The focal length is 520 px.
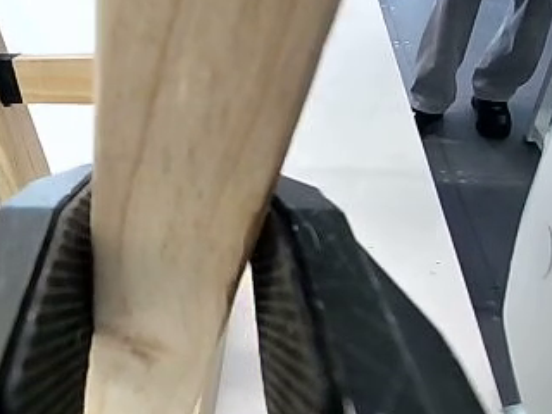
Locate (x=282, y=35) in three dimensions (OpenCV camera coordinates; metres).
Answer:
(0.001, -0.020, 0.061)

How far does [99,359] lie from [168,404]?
0.77 inches

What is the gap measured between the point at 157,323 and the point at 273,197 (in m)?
0.031

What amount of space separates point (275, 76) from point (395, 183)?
0.345 metres

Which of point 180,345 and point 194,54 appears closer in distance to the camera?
point 194,54

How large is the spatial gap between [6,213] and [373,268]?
0.050 m

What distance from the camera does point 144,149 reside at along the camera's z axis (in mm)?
68

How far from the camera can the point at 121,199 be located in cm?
7.2

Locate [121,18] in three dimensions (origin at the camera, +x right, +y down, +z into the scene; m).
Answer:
(-0.018, -0.023, 0.059)

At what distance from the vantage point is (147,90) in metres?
0.063

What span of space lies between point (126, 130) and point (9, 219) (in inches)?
0.81

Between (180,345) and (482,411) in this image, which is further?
(180,345)

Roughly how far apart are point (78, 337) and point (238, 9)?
5.0 cm

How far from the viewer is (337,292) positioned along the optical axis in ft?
0.216

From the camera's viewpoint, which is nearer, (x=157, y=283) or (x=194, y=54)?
(x=194, y=54)

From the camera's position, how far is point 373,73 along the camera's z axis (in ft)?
1.760

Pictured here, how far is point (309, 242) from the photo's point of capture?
2.83 inches

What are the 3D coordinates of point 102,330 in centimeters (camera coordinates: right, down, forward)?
(-2.9, 2.1, 8.7)

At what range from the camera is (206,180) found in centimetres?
7.1

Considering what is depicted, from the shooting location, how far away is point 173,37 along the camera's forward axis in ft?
0.196

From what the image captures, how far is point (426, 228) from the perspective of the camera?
362 millimetres
